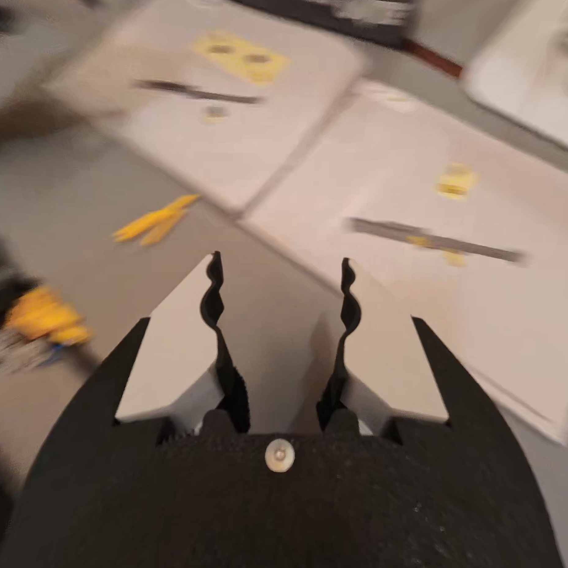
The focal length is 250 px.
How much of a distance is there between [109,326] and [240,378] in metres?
0.114

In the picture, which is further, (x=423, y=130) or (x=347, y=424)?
(x=423, y=130)

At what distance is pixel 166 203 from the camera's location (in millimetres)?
221

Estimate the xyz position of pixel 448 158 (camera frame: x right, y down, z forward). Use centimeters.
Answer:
(14.3, -10.9, 21.5)

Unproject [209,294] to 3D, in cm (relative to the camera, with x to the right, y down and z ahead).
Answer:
(-3.1, 0.4, 10.2)

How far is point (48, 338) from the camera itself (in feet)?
0.645

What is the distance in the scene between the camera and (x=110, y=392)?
0.065 m

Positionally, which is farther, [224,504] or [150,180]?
[150,180]

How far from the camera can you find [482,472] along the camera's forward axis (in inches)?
1.98

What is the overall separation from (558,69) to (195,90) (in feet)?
1.129

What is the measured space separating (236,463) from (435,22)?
406 millimetres

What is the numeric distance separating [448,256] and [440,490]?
0.621 ft

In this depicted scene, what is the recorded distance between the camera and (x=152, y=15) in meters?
0.276

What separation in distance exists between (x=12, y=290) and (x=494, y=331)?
0.378 m

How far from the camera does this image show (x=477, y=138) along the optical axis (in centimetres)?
21.9

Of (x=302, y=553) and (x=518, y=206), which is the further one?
(x=518, y=206)

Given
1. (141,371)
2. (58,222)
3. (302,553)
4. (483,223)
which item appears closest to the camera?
(302,553)

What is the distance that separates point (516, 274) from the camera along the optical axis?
18.8 centimetres

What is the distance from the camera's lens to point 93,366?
19.1 centimetres

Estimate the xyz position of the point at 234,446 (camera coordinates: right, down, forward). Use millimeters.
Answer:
(-10, 33, 51)

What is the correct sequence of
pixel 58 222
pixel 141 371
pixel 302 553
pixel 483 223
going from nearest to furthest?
pixel 302 553 < pixel 141 371 < pixel 483 223 < pixel 58 222

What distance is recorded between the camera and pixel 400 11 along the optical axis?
224 millimetres

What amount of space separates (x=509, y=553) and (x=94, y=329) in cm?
24.6
